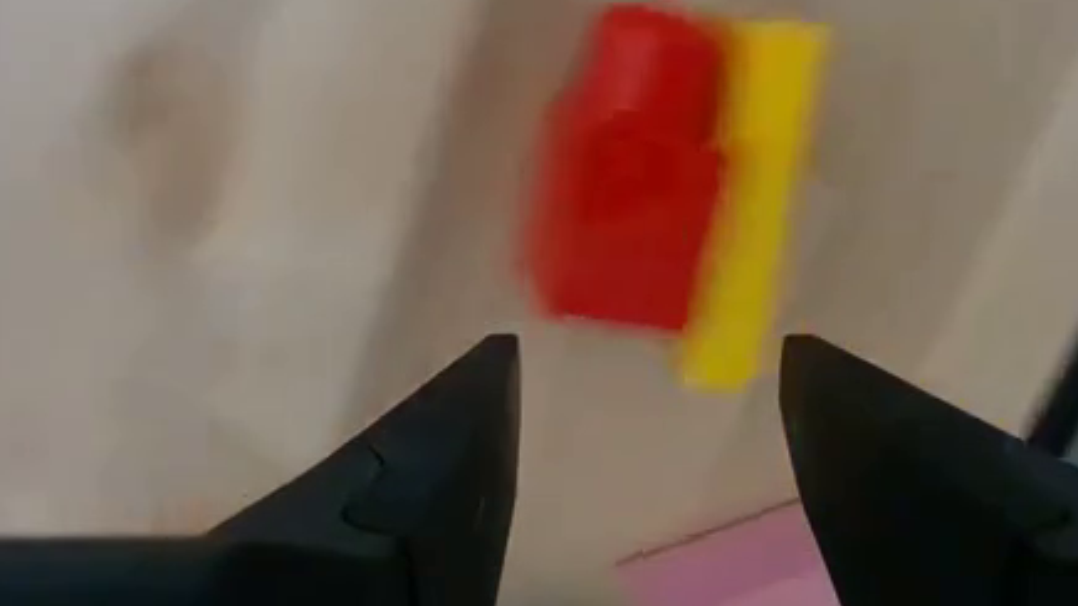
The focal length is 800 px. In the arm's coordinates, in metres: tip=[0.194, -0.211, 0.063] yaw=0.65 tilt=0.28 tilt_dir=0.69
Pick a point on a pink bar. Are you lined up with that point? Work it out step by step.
Pink bar: pixel (725, 577)
Where the gripper would land: (570, 280)
Gap right in the picture ≈ 0.052 m
Gap up in the picture ≈ -0.106 m
Picture right, in the arm's axes = (cos(yaw), sin(yaw)) = (cos(0.65), sin(0.65)) = (0.796, 0.605)
Picture up, in the arm's axes = (-sin(yaw), cos(yaw)) = (-0.605, 0.796)
Move = gap right · picture right + gap up · picture up = 0.052 · (0.796, 0.605) + (-0.106) · (-0.605, 0.796) = (0.106, -0.053) m
New position = tip + move = (0.194, -0.211) + (0.106, -0.053) = (0.300, -0.264) m
Length of the move = √(0.106² + (-0.053)²) = 0.119 m
Lined up (within 0.02 m)? 0.119 ≥ 0.02, so no
